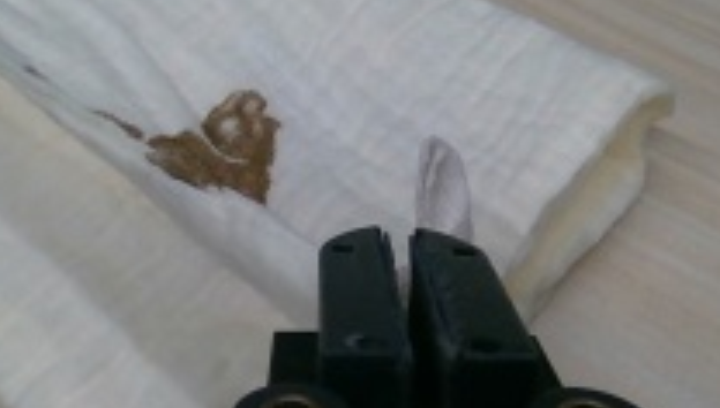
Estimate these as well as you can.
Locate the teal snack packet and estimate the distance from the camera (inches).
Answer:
not in view
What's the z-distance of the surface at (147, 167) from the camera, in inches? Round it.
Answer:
7 in
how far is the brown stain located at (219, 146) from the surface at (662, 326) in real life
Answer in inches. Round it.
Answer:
4 in
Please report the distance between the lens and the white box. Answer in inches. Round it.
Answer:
no white box in this image
